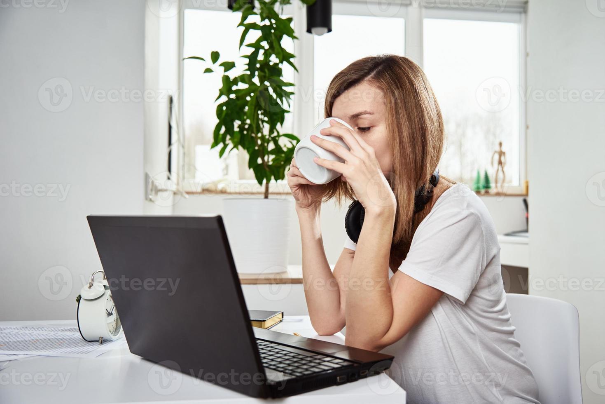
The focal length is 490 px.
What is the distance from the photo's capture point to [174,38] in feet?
9.36

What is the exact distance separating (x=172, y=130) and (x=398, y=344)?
6.75 feet

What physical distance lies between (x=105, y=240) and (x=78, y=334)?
0.34 meters

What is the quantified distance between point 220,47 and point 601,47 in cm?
215

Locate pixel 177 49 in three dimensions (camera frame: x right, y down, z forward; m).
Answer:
(-0.77, -0.94, 3.00)

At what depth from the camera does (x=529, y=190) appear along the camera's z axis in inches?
79.2

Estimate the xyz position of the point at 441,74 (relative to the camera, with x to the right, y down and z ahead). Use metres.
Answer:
(0.94, -0.86, 3.28)

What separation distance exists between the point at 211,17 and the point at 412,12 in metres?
1.31

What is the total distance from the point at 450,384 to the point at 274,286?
1075 millimetres

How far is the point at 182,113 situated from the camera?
3.01m

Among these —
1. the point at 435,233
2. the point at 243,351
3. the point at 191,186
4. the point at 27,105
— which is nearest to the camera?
the point at 243,351

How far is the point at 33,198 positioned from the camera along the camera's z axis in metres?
1.65

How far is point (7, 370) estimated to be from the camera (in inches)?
27.0

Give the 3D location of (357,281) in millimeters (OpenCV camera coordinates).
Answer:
(95, 138, 843)

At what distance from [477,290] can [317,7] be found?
151 centimetres

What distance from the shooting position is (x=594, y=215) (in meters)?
1.67

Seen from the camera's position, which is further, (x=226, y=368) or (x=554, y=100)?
(x=554, y=100)

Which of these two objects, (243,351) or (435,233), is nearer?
(243,351)

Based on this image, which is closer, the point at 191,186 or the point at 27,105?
the point at 27,105

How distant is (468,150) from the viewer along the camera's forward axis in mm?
3264

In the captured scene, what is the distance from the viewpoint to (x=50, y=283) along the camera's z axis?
167 centimetres

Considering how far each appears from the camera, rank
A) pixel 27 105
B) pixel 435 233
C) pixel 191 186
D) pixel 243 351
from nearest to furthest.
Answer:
pixel 243 351 → pixel 435 233 → pixel 27 105 → pixel 191 186

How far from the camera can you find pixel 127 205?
1709mm
